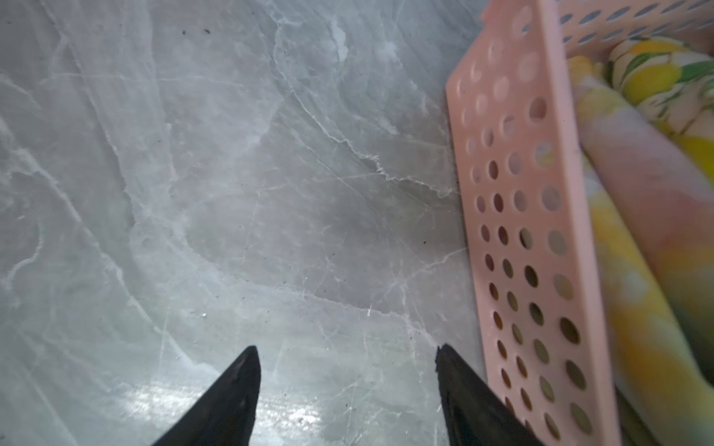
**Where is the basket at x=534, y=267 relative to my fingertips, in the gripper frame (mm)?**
Go 73 mm to the right, 27 mm up and 19 mm forward.

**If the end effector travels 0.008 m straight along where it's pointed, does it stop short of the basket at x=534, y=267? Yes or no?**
yes

